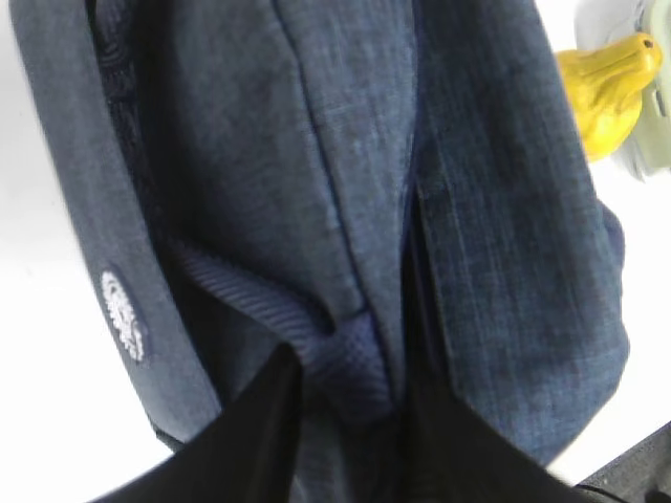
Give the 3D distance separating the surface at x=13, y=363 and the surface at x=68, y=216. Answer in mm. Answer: About 70 millimeters, straight-line.
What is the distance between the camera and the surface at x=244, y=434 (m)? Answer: Roughly 0.078 meters.
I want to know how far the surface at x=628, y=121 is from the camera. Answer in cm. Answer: The depth is 30.8 centimeters.
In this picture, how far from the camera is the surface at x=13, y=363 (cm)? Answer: The camera is 23.4 centimeters from the surface at x=13, y=363.
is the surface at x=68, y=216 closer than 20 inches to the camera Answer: Yep.
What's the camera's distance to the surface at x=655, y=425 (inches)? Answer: 14.6 inches from the camera.
